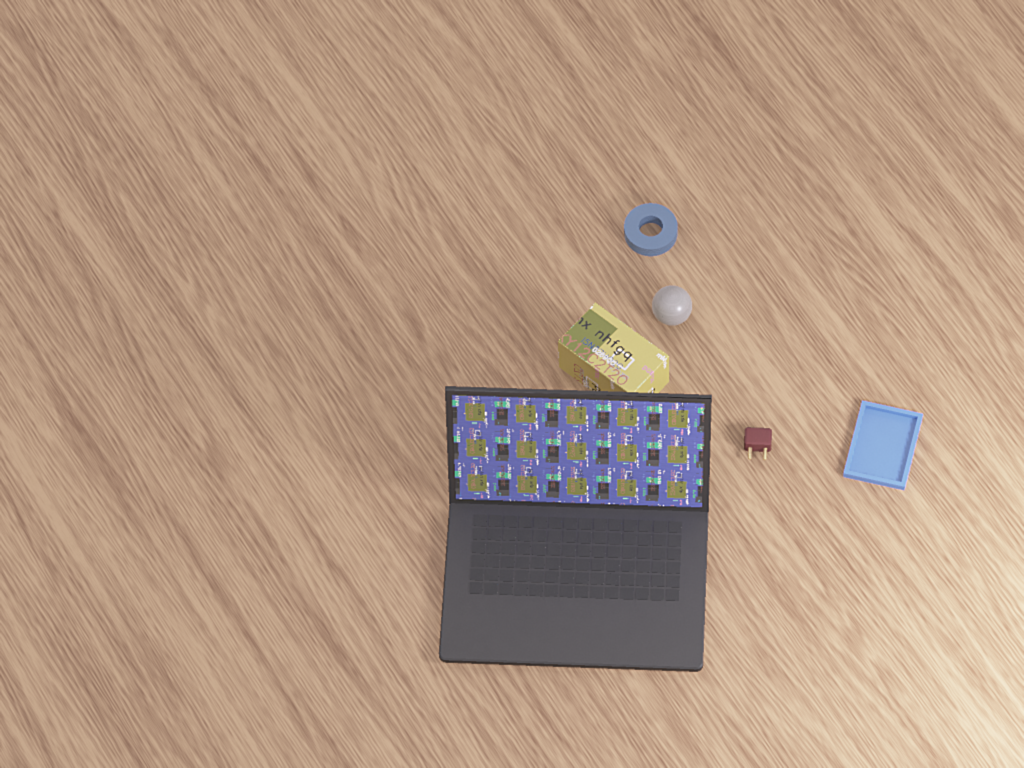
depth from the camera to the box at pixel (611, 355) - 5.08 meters
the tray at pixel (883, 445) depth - 5.08 meters
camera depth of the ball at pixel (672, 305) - 5.14 meters
